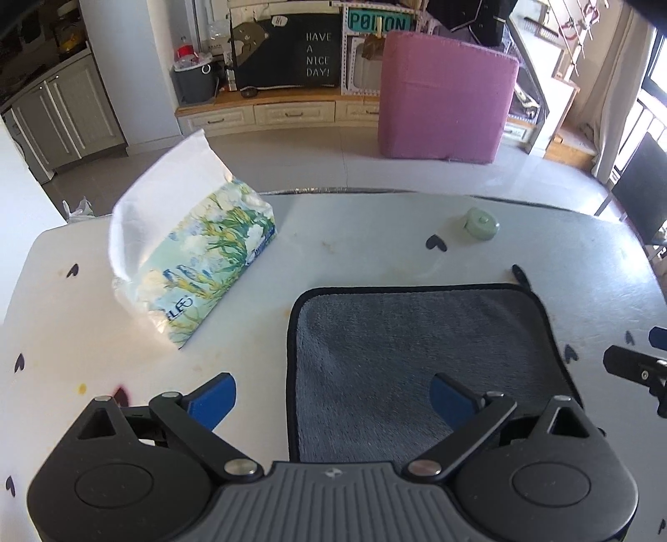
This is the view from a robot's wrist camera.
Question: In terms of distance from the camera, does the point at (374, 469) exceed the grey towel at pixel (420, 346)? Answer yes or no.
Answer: No.

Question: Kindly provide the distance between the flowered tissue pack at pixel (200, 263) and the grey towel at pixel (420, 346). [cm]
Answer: Approximately 22.4 cm.

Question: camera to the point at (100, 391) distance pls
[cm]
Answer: Approximately 26.2 cm.

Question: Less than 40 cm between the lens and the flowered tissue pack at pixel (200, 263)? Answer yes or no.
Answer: Yes.

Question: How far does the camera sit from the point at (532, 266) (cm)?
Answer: Approximately 35.6 cm.

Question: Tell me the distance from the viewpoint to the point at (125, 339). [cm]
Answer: Approximately 29.2 cm.

